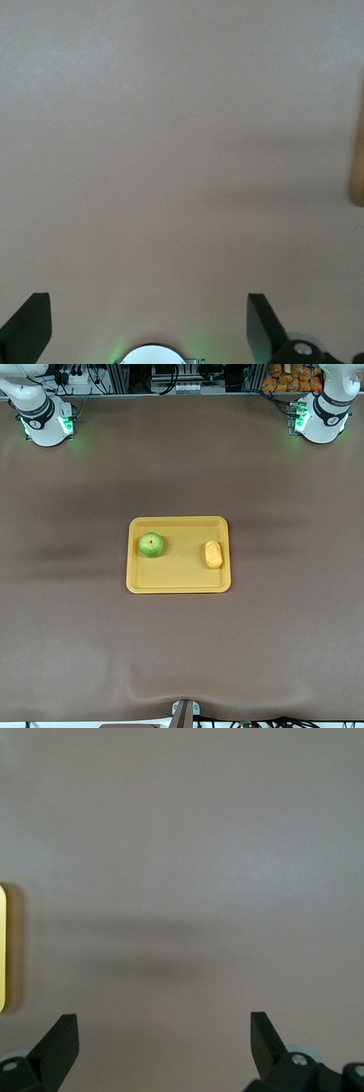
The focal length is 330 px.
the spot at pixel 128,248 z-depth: 640 mm
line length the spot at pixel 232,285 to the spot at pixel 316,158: 289 mm
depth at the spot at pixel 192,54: 551 mm
